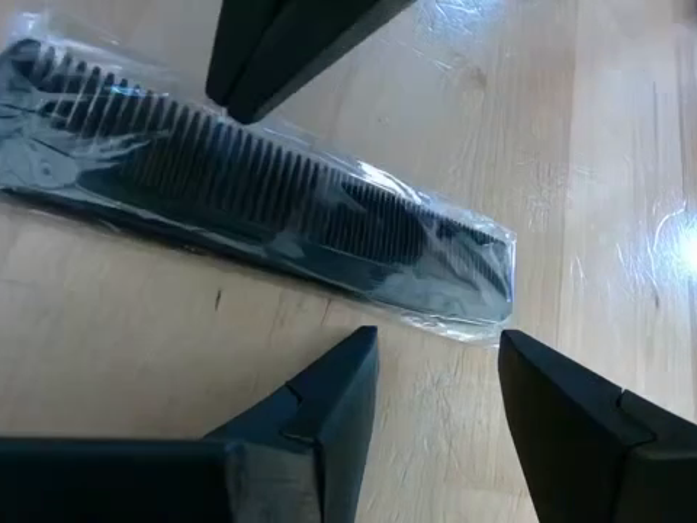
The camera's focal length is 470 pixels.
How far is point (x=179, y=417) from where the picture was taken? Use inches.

3.1

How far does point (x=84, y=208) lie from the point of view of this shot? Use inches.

3.0

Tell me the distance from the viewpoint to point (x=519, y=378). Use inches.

3.5

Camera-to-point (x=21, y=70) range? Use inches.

3.1

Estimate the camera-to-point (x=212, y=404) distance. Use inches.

3.2

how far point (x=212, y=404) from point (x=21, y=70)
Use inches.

2.4

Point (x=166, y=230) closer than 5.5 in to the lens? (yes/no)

Yes

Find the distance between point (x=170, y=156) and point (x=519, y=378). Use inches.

3.0

